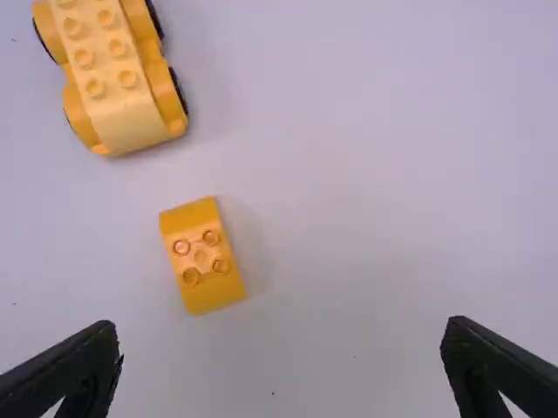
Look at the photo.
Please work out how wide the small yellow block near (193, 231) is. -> Approximately 1.3 inches.
